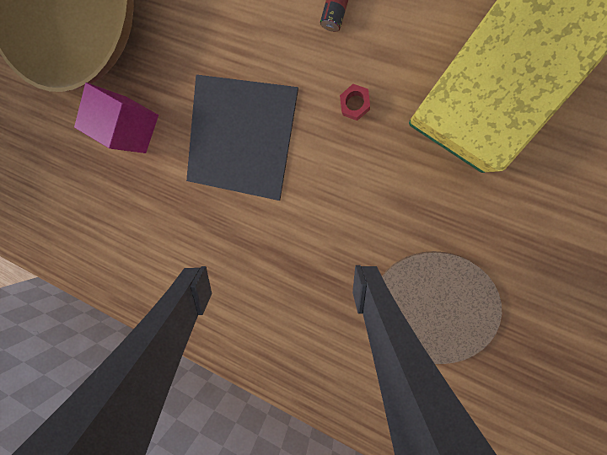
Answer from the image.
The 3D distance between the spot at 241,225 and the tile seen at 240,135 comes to 7.3cm.
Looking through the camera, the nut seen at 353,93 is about 18.5cm away.
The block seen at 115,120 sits 19.9cm from the camera.
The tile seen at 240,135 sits 21.3cm from the camera.
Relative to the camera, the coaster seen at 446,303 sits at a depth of 19.6cm.
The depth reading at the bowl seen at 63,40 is 23.4cm.
